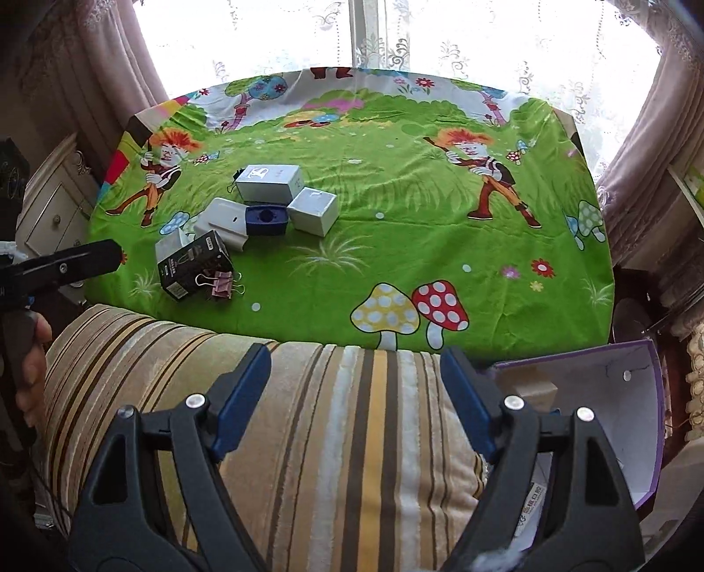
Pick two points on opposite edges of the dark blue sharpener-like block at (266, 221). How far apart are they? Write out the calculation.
Actual span ~ 3.6 cm
Edges: (266, 205), (266, 236)
Span in pixels = 236 - 205 = 31 px
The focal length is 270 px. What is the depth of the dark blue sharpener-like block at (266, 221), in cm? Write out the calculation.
Depth = focal length * actual span / span in pixels = 270 * 3.6 / 31 = 31.4 cm
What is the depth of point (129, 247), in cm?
32.1
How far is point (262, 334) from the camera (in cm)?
25.1
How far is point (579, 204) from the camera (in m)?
0.29
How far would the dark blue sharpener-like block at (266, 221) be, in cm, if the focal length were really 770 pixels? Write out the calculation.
Depth = focal length * actual span / span in pixels = 770 * 3.6 / 31 = 89.4 cm
